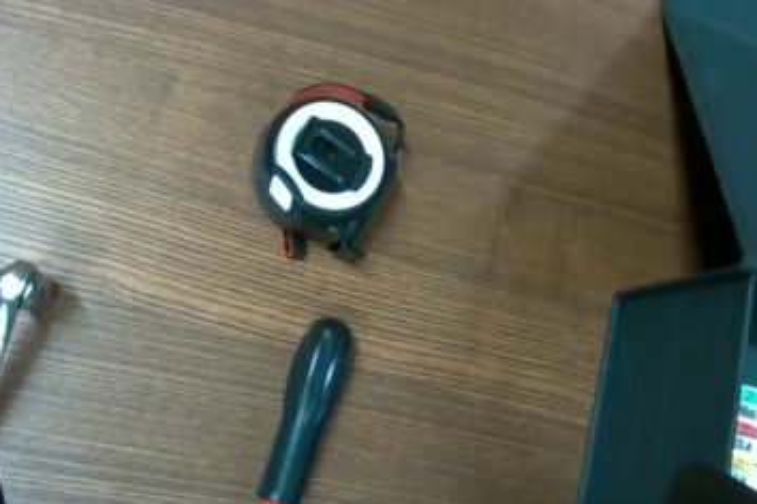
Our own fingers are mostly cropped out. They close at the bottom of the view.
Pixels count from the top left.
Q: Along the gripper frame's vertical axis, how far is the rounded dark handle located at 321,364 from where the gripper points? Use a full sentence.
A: The up/down offset of the rounded dark handle located at 321,364 from the tool axis, in the gripper's frame, is 3.6 in down.
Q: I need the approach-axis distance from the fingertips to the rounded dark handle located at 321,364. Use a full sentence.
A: Moving straight along its axis, the tool tip reaches the level of the rounded dark handle located at 321,364 after 6.3 in.
